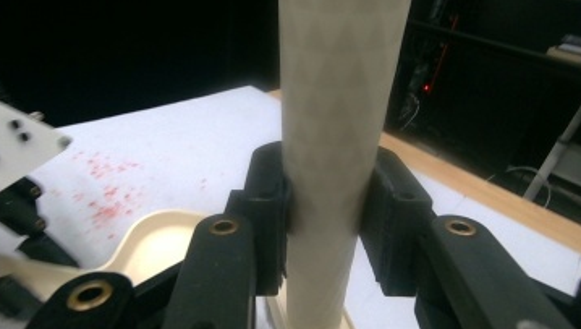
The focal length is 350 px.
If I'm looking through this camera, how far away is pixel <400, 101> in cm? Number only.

186.0

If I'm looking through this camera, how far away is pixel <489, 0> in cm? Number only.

161.9

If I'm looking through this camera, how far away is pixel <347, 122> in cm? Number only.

7.2

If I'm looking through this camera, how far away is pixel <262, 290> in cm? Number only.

8.2

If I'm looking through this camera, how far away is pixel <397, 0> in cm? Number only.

6.0

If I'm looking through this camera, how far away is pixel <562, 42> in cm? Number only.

110.2

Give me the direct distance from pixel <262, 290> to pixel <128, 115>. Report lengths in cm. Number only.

46.3

